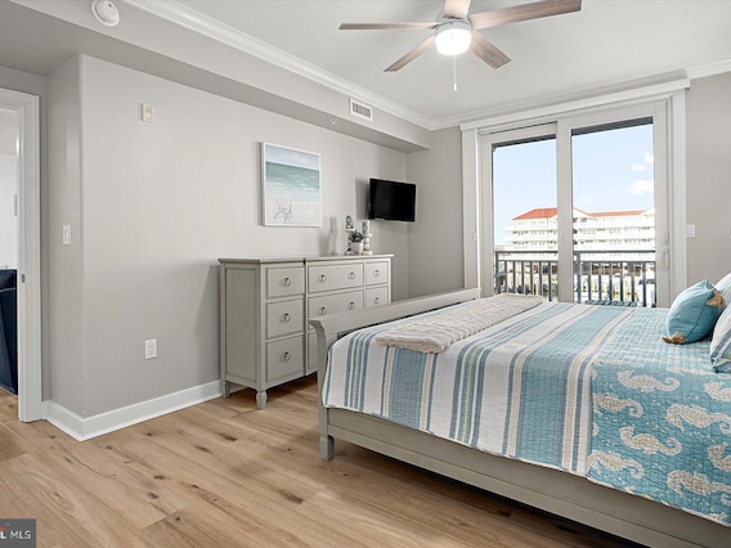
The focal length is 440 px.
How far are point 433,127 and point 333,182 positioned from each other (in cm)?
151

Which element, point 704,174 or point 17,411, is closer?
point 17,411

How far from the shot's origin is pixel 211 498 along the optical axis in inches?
75.5

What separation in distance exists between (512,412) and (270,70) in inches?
111

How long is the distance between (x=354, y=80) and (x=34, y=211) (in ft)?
8.44

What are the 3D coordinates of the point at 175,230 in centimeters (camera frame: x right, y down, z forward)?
(-130, -29, 302)

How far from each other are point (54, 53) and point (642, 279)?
5.05 metres

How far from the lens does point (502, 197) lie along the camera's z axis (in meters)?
4.85

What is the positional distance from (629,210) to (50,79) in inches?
183

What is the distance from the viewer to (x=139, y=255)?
2.82m

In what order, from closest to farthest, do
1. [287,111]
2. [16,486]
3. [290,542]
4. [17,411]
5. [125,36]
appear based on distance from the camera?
[290,542], [16,486], [125,36], [17,411], [287,111]

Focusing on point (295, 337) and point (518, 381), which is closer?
point (518, 381)

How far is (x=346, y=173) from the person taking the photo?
451cm

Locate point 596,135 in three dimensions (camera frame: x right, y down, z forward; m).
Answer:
(2.21, -1.33, 4.30)

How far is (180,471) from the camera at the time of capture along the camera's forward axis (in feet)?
7.07

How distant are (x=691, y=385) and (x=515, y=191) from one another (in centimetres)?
364

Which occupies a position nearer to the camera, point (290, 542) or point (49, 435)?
point (290, 542)

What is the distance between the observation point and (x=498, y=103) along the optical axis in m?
4.44

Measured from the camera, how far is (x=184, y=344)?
3097mm

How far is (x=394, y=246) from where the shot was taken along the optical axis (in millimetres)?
5263

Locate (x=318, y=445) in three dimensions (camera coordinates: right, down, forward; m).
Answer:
(-0.26, 0.94, 2.43)

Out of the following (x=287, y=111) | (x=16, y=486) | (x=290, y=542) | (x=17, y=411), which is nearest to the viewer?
(x=290, y=542)

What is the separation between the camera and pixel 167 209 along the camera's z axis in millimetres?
2965
